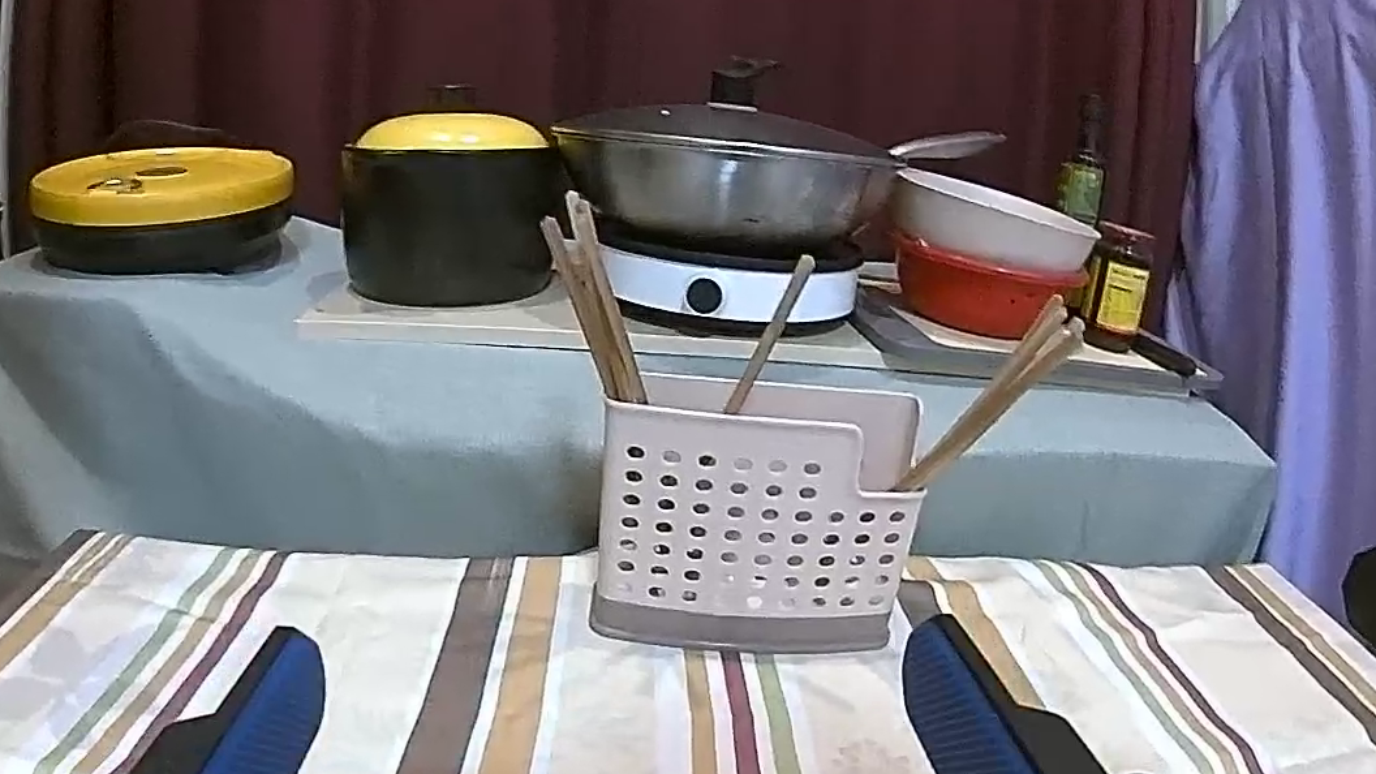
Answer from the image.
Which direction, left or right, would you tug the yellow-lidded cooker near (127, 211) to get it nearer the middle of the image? Right
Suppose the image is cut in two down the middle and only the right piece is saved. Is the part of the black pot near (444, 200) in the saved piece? No
